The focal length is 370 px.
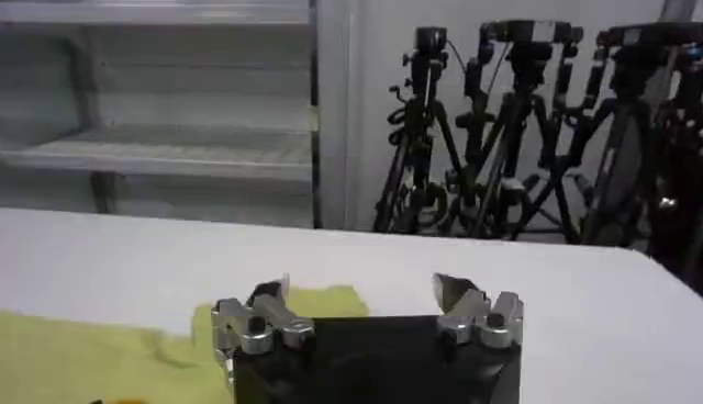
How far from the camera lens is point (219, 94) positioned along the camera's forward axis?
4.089 feet

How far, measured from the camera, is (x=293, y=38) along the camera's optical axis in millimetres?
1159

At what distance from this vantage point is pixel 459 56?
4.165 ft

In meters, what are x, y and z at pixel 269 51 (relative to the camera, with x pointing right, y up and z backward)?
(-0.281, 0.514, -1.180)

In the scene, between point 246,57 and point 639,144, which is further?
point 246,57

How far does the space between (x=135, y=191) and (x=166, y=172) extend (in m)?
0.545

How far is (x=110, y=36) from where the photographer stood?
1.211 m

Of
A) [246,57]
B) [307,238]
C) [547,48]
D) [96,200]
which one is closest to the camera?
[307,238]

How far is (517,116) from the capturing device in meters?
0.969

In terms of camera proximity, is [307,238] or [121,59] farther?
[121,59]

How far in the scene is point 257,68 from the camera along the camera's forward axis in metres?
1.204

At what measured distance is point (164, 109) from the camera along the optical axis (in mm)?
1282

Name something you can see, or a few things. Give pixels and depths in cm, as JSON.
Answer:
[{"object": "shirt", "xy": [100, 352], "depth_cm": 28.3}]

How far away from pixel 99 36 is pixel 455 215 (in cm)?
132.0

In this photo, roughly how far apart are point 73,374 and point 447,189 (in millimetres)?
916

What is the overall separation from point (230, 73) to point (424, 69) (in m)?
0.680

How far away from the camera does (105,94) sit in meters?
1.284

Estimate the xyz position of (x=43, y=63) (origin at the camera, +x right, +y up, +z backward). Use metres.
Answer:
(-1.028, 0.479, -1.184)
